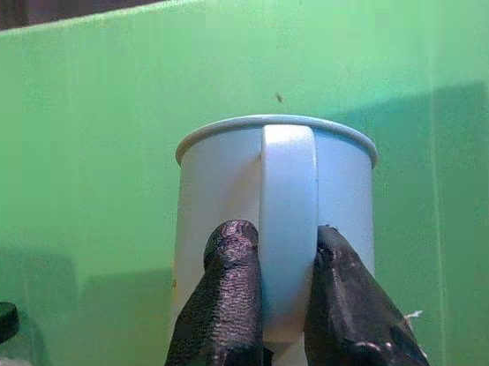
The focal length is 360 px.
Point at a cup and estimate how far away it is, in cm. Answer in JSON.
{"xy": [289, 174], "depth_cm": 8.3}
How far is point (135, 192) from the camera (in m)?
0.39
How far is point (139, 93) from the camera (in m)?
0.39
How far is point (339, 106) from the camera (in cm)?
36.1
